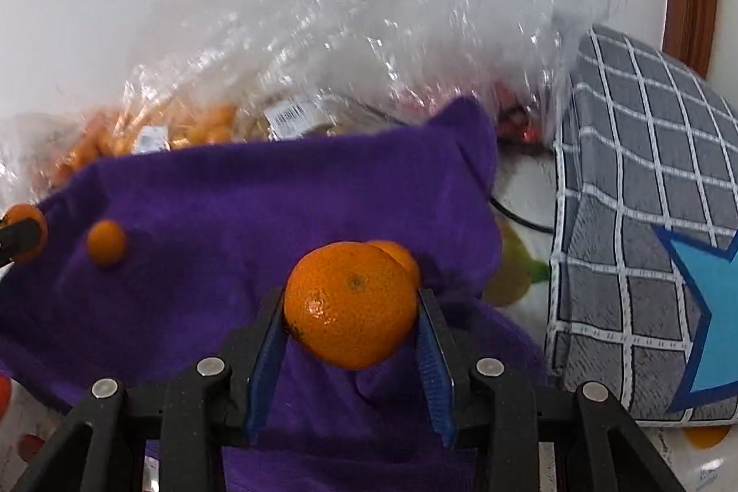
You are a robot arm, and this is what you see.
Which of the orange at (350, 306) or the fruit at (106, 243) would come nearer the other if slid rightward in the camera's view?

the fruit

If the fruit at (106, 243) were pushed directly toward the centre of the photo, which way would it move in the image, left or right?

right

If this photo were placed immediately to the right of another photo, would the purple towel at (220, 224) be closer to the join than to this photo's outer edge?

yes

